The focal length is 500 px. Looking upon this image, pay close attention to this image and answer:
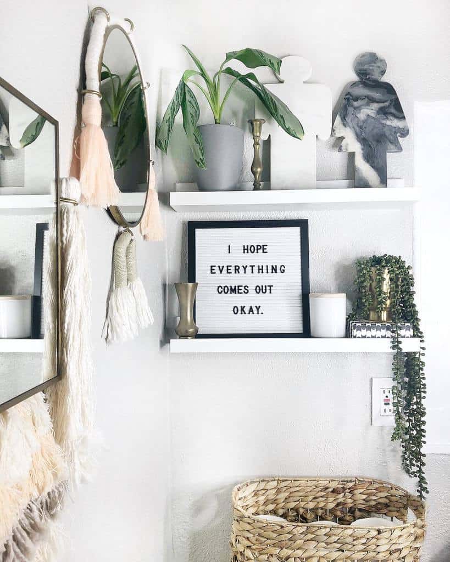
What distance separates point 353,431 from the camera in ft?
4.82

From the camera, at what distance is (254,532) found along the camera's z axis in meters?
1.21

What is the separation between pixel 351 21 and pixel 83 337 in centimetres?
130

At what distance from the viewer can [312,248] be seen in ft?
4.85

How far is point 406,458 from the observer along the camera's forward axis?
138cm

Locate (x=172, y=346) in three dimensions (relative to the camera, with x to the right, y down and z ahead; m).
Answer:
(-0.14, 0.18, 1.36)

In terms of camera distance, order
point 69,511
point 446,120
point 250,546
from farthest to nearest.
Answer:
point 446,120
point 250,546
point 69,511

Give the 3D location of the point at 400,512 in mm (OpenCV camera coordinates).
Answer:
(477, 630, 1354)

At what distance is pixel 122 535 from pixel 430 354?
0.97 m

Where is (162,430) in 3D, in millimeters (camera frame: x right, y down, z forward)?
(-177, 424, 1418)

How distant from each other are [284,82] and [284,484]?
3.81 feet

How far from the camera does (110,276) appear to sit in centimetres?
91

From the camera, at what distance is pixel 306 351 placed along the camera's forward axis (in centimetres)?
135

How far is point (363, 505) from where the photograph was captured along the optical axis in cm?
140

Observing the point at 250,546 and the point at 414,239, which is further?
the point at 414,239

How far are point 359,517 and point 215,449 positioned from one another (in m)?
0.45

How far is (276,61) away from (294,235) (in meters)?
0.48

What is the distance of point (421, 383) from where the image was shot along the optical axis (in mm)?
1350

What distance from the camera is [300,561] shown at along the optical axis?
118 cm

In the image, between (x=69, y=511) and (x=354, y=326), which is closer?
(x=69, y=511)

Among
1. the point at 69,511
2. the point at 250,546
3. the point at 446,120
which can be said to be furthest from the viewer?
the point at 446,120

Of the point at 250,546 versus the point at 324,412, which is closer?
the point at 250,546

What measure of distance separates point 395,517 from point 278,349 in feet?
1.88
